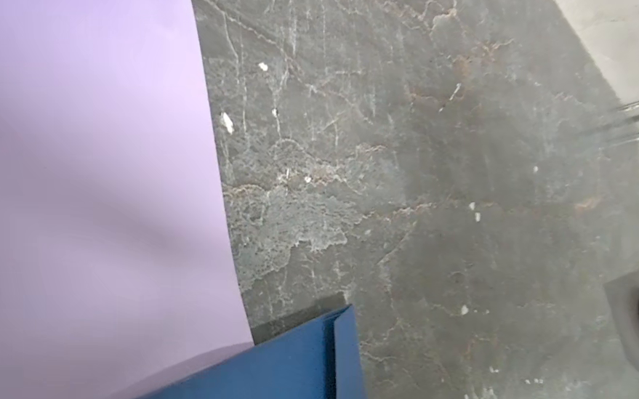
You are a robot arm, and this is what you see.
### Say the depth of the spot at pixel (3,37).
10.0 cm

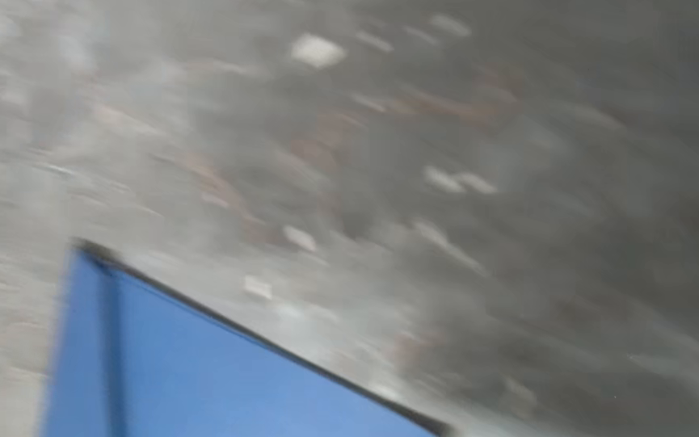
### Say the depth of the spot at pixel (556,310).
12.3 cm

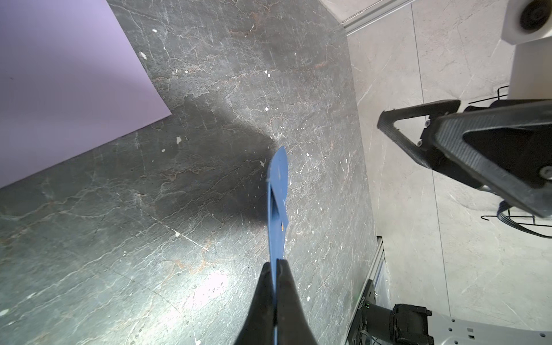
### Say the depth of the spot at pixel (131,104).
15.0 cm

